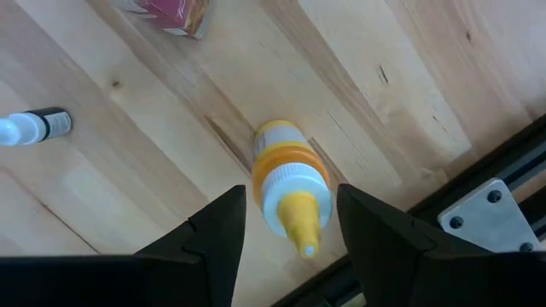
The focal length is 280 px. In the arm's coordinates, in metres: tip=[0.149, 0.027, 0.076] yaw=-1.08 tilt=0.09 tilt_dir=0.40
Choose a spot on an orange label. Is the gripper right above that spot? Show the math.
Orange label: at (276, 155)
Spot straight below the gripper: (298, 199)
Gap right in the picture ≈ -0.009 m
Gap up in the picture ≈ 0.014 m
Picture right, in the arm's axes = (cos(yaw), sin(yaw)) = (cos(-1.08), sin(-1.08)) = (0.471, -0.882)
Picture up, in the arm's axes = (-sin(yaw), cos(yaw)) = (0.882, 0.471)
Move = gap right × picture right + gap up × picture up = -0.009 × (0.471, -0.882) + 0.014 × (0.882, 0.471) = (0.008, 0.015) m
New position = tip + move = (0.149, 0.027) + (0.008, 0.015) = (0.157, 0.042) m
Length of the move = √(0.008² + 0.015²) = 0.017 m
Lined up (within 0.02 m)? 0.017 < 0.02, so yes
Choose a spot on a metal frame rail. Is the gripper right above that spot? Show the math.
Metal frame rail: at (477, 184)
Spot straight below the gripper: (298, 199)
Gap right in the picture ≈ 0.131 m
Gap up in the picture ≈ -0.025 m, after correcting for the viewing angle (in raw pixels, the point is above the landing spot)
Picture right, in the arm's axes = (cos(yaw), sin(yaw)) = (cos(-1.08), sin(-1.08)) = (0.471, -0.882)
Picture up, in the arm's axes = (-sin(yaw), cos(yaw)) = (0.882, 0.471)
Move = gap right × picture right + gap up × picture up = 0.131 × (0.471, -0.882) + (-0.025) × (0.882, 0.471) = (0.040, -0.127) m
New position = tip + move = (0.149, 0.027) + (0.040, -0.127) = (0.189, -0.100) m
Length of the move = √(0.040² + (-0.127)²) = 0.133 m
Lined up (within 0.02 m)? 0.133 ≥ 0.02, so no
